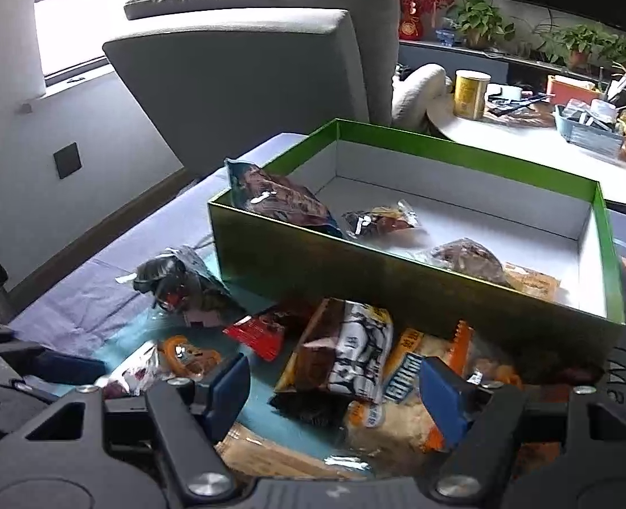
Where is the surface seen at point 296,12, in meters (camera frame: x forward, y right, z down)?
(0.606, -0.031, -0.392)

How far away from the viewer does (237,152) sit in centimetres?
96.5

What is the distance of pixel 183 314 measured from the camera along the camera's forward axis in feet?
0.877

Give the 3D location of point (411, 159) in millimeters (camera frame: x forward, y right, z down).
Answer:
(416, 100, -97)

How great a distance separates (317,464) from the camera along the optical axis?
7.56 inches

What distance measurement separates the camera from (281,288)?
11.69 inches

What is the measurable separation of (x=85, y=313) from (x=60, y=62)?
1172 millimetres

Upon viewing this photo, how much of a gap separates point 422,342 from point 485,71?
2.419m

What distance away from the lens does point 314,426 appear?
221 mm

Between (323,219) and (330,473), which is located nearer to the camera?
(330,473)

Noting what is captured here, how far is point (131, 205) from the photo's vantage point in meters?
1.379

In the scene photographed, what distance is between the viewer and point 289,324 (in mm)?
275

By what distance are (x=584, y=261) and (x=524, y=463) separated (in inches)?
9.07

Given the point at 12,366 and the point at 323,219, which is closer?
the point at 12,366

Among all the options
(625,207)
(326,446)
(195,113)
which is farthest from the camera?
(195,113)

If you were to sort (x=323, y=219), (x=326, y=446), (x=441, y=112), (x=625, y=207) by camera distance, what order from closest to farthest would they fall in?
(x=326, y=446) → (x=323, y=219) → (x=625, y=207) → (x=441, y=112)

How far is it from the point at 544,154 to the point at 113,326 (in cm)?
88.4

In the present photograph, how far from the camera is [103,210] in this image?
1.266 m

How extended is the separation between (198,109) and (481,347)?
0.821m

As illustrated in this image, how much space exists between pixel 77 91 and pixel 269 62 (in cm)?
72.0

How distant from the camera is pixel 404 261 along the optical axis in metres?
0.234

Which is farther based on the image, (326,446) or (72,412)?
(326,446)

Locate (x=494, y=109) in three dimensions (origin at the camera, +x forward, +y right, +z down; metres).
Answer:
(0.989, 0.471, -0.383)
